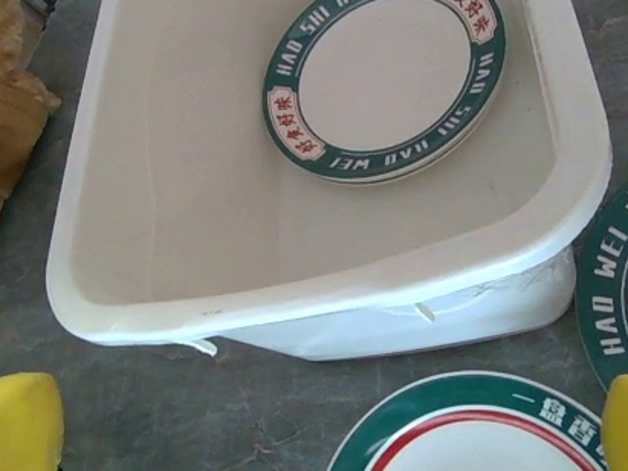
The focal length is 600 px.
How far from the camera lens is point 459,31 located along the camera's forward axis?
0.402 metres

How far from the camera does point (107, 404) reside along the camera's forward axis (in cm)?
45.5

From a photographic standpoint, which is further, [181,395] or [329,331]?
[181,395]

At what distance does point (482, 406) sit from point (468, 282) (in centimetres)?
16.5

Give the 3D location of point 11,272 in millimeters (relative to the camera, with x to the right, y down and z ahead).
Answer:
(-279, 34, 563)

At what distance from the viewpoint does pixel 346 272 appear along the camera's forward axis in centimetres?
19.8

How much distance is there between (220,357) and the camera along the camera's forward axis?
42.4cm

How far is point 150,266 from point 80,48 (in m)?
0.465

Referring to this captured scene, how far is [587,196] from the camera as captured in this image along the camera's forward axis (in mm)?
170

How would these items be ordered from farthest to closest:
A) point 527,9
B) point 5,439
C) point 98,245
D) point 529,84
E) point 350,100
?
point 350,100 → point 529,84 → point 98,245 → point 527,9 → point 5,439

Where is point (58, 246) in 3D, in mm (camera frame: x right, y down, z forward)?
(-112, 5, 267)

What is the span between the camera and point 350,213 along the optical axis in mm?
409

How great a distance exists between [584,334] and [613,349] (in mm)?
15

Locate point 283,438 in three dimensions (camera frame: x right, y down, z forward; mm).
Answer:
(-19, 124, 382)

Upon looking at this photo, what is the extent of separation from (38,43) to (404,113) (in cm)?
53.0

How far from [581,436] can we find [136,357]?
309mm

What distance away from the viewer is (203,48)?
395 mm

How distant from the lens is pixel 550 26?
0.195 meters

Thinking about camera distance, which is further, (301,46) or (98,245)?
(301,46)

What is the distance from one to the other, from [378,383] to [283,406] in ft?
0.214

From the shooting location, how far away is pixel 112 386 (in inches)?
18.08

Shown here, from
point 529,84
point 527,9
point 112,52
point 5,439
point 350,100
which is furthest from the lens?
point 350,100

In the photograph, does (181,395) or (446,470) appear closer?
(446,470)
